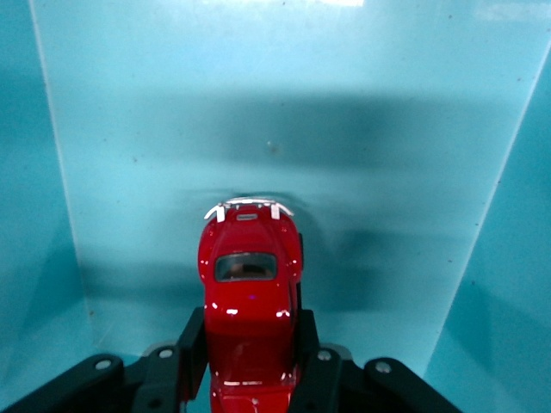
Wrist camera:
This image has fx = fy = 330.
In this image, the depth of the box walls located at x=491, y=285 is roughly 16 centimeters.
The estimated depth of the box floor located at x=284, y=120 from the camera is 16 centimeters.
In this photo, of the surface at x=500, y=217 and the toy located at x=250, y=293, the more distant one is the surface at x=500, y=217.
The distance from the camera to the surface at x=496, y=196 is 16 centimeters.
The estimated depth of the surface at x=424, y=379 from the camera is 21 centimeters.
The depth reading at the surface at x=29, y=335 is 17 centimeters.
